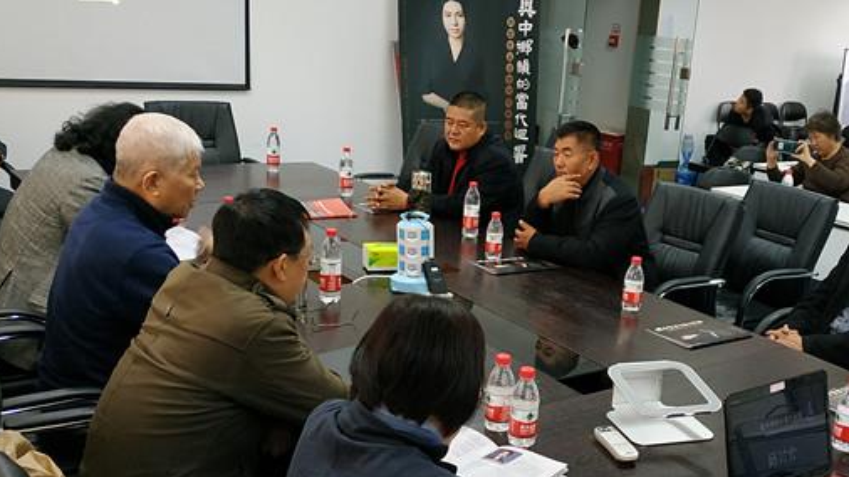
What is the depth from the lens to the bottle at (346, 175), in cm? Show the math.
Opposite edges: (345, 146), (347, 197)
True size parallel to the image plane ≈ 24.5 cm
Size in pixels = √((347 - 345)² + (197 - 146)²) = 51 px
Focal length ≈ 930 px
Depth = focal length · true size / size in pixels = 930 · 24.5 / 51 = 446.8 cm
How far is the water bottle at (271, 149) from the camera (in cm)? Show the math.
Opposite edges: (273, 126), (273, 172)
True size parallel to the image plane ≈ 26.0 cm
Size in pixels = 172 - 126 = 46 px
Depth = focal length · true size / size in pixels = 930 · 26.0 / 46 = 525.7 cm
